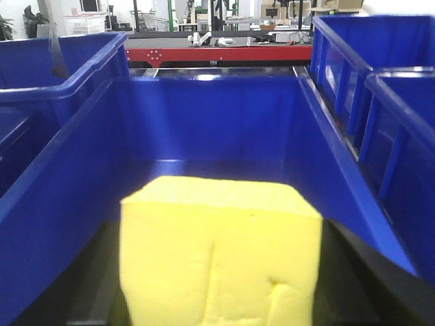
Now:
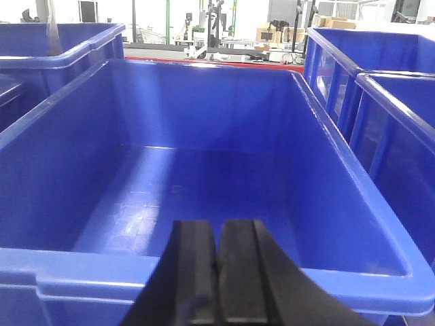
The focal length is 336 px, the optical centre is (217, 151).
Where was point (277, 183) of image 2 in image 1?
hidden
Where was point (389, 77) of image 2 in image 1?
[400, 77]
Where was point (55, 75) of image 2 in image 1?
[61, 102]
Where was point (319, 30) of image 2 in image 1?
[324, 18]
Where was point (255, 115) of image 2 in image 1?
[264, 122]
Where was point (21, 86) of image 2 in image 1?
[29, 119]
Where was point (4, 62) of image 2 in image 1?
[10, 95]
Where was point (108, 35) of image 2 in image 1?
[110, 51]
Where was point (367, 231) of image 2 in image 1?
hidden
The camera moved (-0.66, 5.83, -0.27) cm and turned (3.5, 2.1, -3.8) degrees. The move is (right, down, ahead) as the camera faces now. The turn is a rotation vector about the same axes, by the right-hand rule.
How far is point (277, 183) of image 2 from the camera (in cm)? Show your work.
In image 1: hidden, so can't triangulate
Estimated depth ≈ 57.4 cm
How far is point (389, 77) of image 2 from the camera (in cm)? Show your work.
In image 1: (400, 77)
Lens distortion: small
Without the rotation = (400, 77) rotated by (-3.5, -2.1, 3.8) degrees = (386, 111)
Shift in y = 111 - 77 = 34 px
Pixels from centre = 111 - 151 = -40 px
Depth = (focal length * move down - pixels from centre * move ahead) / shift = (336 * 5.83 - (-40) * (-0.27)) / 34 = (1958.88 - 10.8) / 34 = 1948.08 / 34 = 57.3 cm
